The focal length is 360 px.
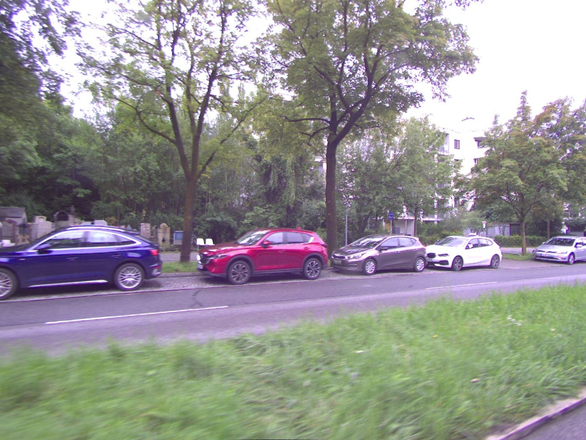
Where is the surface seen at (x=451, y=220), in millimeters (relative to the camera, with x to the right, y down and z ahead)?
(18188, 118, 42293)

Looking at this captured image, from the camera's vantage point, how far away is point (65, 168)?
25900 mm

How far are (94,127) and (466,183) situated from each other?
2559 cm

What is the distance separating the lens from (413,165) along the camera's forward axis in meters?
24.8

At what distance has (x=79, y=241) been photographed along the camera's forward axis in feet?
29.1

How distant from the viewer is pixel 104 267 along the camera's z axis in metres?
9.11

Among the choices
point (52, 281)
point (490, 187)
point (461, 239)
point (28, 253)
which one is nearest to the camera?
point (28, 253)

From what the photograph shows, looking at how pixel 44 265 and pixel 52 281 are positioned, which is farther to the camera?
pixel 52 281

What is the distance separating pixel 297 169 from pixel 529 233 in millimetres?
25531

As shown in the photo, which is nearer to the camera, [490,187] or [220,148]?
[220,148]

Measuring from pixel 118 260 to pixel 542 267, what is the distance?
16.3 metres

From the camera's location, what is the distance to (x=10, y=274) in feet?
26.5

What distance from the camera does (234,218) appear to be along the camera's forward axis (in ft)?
91.0

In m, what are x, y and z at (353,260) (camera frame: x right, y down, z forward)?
(2.21, 1.43, 13.40)

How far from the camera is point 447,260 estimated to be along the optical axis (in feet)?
51.4

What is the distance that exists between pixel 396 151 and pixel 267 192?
10.2 meters

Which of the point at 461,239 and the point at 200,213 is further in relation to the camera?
the point at 200,213

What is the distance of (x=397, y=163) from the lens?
2551cm

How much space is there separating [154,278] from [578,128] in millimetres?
26631

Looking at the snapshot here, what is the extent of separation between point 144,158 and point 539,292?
24.5 m

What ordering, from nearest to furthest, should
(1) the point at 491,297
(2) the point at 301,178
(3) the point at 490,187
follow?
(1) the point at 491,297 < (3) the point at 490,187 < (2) the point at 301,178

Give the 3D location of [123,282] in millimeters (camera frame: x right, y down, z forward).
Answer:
(-4468, 1570, 9301)

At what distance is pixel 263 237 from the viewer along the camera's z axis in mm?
11345
